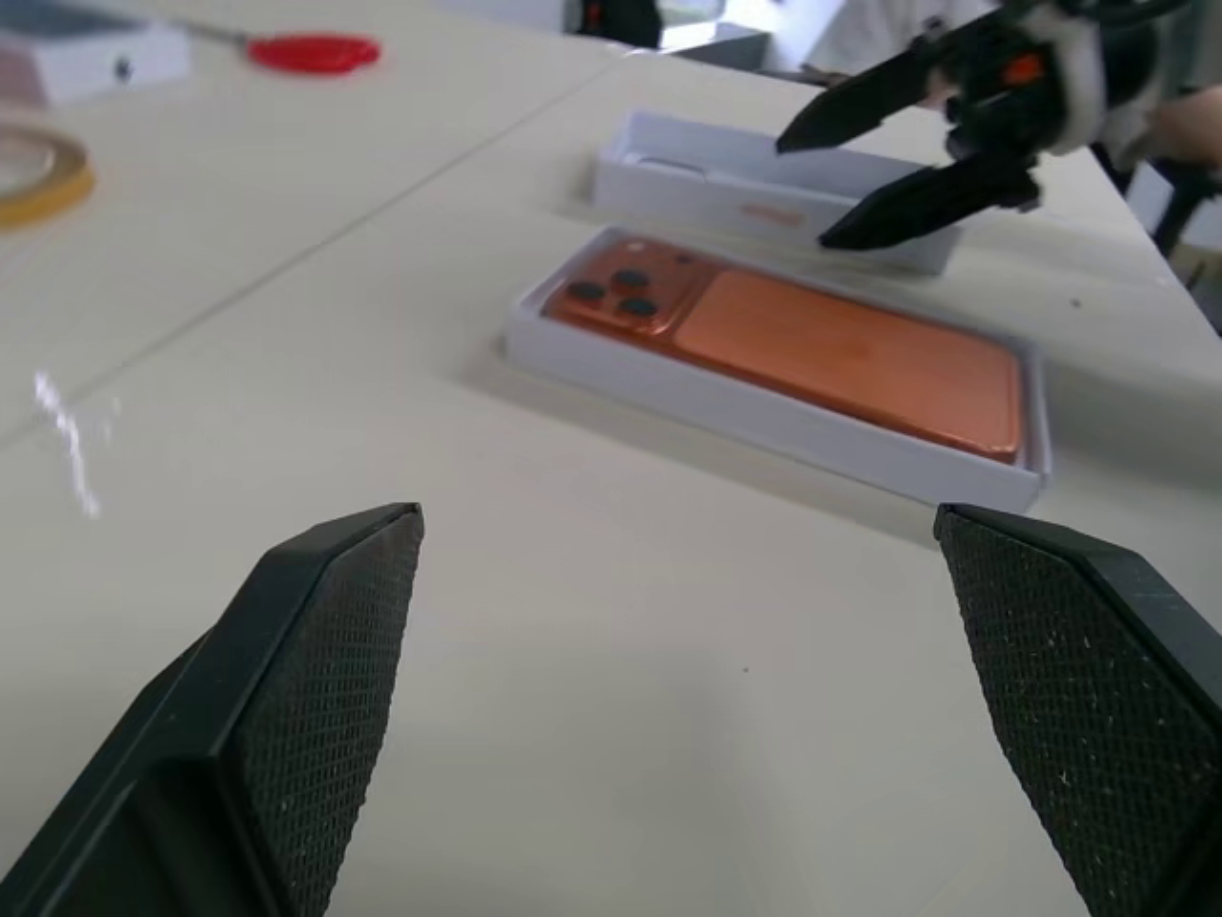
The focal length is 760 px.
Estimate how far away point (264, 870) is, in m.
0.06
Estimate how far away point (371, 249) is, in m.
0.32
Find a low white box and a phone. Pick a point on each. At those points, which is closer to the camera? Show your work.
Low white box: at (62, 52), depth ~ 40.6 cm
Phone: at (905, 373), depth ~ 25.3 cm
Comparison: 25.3 < 40.6
Answer: phone
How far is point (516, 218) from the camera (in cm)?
36.3
